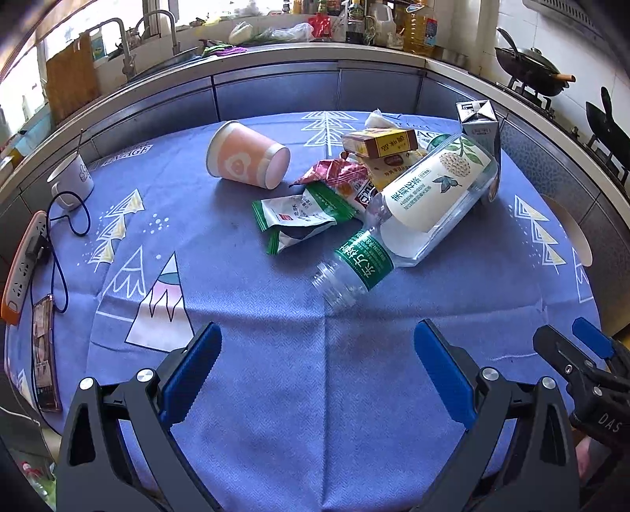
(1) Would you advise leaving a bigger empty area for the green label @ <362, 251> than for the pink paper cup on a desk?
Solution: no
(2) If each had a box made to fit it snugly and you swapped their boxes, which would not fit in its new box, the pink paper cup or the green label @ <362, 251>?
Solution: the pink paper cup
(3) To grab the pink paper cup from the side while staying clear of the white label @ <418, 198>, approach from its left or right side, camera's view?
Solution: left
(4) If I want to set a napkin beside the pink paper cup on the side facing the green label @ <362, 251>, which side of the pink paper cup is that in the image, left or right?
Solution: right
